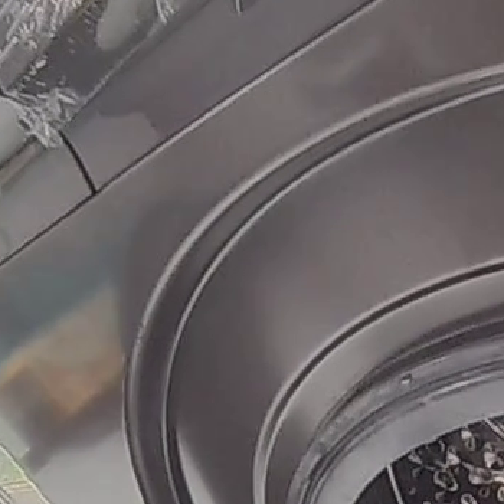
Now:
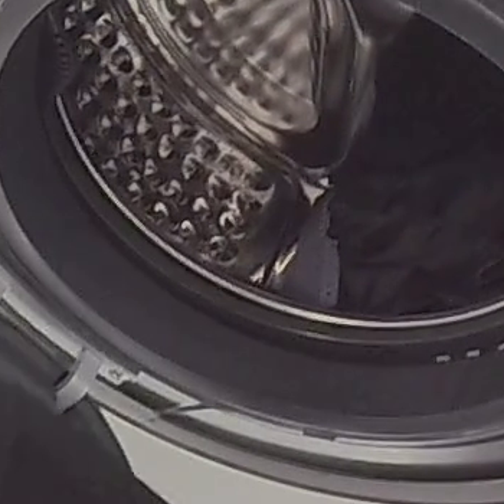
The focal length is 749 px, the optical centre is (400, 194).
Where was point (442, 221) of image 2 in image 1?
out of view
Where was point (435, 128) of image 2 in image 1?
out of view
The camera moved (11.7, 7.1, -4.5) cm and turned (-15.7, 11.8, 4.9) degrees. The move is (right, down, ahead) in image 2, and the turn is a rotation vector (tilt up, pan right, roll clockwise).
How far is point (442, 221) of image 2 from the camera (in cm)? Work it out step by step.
Match in image 1: out of view, so can't triangulate
Depth ~ 53.6 cm
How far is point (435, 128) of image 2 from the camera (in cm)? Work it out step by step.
Match in image 1: out of view, so can't triangulate
Depth ~ 57.3 cm
